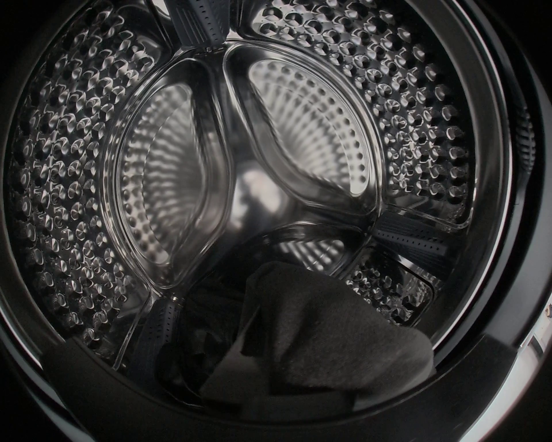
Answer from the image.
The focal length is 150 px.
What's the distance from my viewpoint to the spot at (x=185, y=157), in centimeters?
16 cm
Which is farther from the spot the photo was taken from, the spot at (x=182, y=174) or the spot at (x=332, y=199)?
the spot at (x=332, y=199)
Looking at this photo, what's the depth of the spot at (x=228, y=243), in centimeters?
19 cm
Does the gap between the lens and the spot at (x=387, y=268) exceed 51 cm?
no
